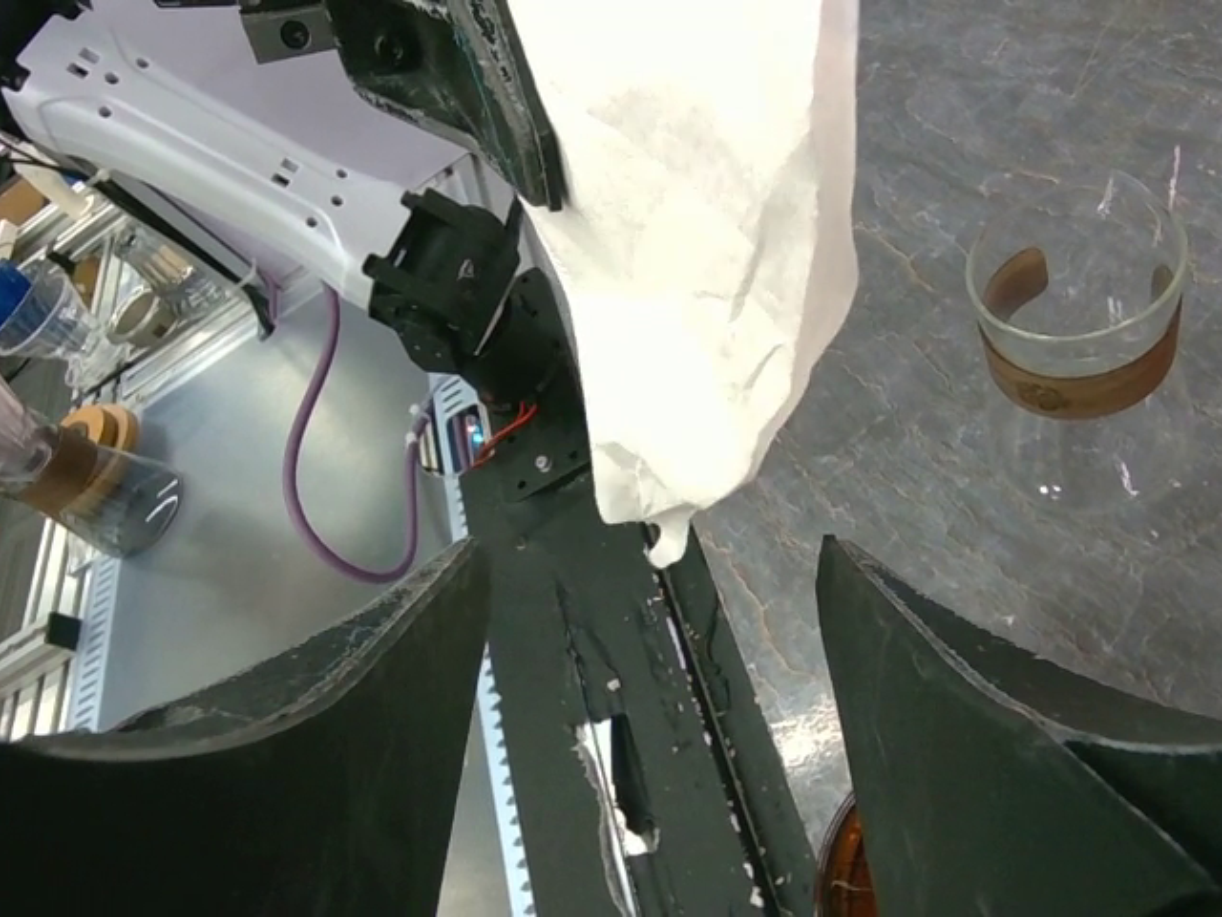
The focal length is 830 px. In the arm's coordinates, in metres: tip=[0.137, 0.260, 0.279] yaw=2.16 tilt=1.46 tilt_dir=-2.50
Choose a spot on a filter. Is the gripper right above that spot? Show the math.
Filter: at (697, 249)
Where the gripper would land: (920, 799)
Offset right in the image ≈ 0.032 m (measured parallel to the ground, though from here the point appears left of the landing spot)
Offset up in the image ≈ 0.014 m
Image right, in the arm's axes = (cos(yaw), sin(yaw)) = (cos(2.16), sin(2.16)) = (-0.556, 0.831)
Image up, in the arm's axes = (-sin(yaw), cos(yaw)) = (-0.831, -0.556)
Move = offset right × image right + offset up × image up = 0.032 × (-0.556, 0.831) + 0.014 × (-0.831, -0.556) = (-0.029, 0.019) m
New position = tip + move = (0.137, 0.260) + (-0.029, 0.019) = (0.108, 0.279) m
Distance to move = √((-0.029)² + 0.019²) = 0.035 m
Lined up (within 0.02 m)? 0.035 ≥ 0.02, so no
